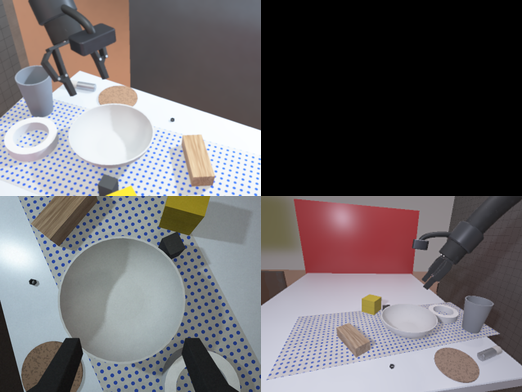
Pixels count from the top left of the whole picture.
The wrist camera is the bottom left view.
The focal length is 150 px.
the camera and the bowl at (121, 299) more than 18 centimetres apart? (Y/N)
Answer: Y.
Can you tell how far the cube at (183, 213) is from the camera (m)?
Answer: 0.202
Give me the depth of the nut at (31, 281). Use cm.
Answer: 25.0
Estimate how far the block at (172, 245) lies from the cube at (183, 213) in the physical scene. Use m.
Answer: 0.044
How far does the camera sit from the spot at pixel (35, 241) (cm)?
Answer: 25.7
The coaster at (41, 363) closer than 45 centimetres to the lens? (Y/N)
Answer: Y.
